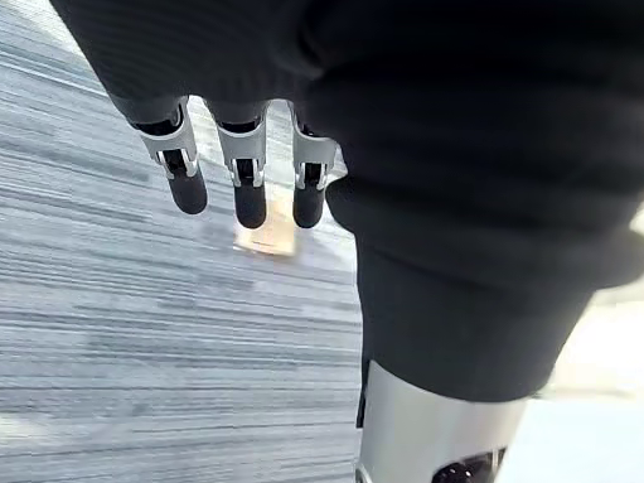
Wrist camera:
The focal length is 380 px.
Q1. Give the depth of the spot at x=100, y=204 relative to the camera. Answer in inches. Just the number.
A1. 22.5

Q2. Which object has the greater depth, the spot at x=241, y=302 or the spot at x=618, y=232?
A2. spot at x=241, y=302

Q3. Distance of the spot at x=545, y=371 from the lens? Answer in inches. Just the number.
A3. 2.6

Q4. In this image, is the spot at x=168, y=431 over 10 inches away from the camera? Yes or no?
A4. Yes

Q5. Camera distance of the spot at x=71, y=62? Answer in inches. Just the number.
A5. 23.4

